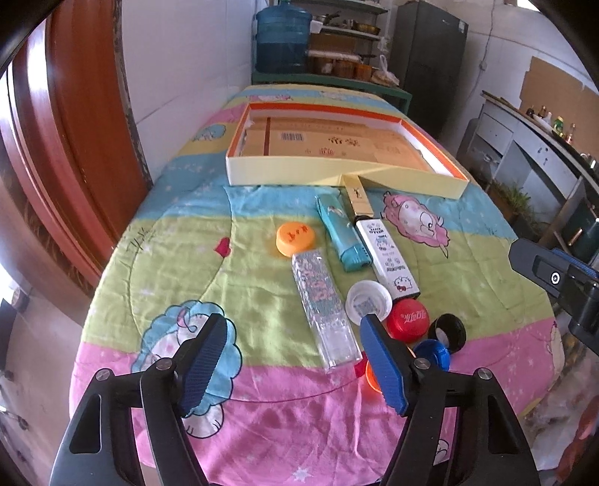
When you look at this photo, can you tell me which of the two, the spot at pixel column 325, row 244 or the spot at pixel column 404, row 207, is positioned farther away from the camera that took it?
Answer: spot at pixel column 404, row 207
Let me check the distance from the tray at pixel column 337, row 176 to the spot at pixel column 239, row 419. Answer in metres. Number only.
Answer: 0.225
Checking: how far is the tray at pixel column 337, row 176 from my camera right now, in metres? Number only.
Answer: 0.227
